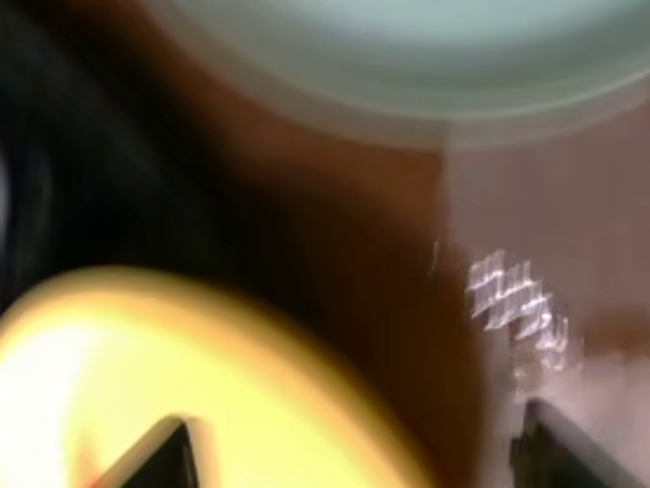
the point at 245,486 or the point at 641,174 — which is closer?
the point at 641,174

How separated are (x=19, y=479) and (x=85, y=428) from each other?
35 mm

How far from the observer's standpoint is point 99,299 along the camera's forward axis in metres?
0.231

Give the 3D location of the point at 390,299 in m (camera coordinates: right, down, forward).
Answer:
(0.019, 0.016, 0.221)

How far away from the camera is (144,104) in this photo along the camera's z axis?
0.727 feet

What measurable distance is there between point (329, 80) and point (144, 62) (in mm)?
56

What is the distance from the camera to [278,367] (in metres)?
0.216

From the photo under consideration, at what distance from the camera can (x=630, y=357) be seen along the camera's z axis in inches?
8.19

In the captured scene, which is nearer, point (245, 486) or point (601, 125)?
point (601, 125)

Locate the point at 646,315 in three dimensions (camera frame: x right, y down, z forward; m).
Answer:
(0.086, 0.019, 0.203)

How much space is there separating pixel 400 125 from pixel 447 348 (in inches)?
2.59

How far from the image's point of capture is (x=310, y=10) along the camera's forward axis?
0.653 ft

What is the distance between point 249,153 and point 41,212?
75 mm

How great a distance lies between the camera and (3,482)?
0.875 ft

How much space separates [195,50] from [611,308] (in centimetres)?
13.5

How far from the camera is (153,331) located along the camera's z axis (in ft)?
0.741

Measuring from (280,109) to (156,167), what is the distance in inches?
1.71

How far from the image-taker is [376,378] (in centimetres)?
23.1

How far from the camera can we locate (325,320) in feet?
0.751

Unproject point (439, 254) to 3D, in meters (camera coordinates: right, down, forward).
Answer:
(0.032, 0.003, 0.213)
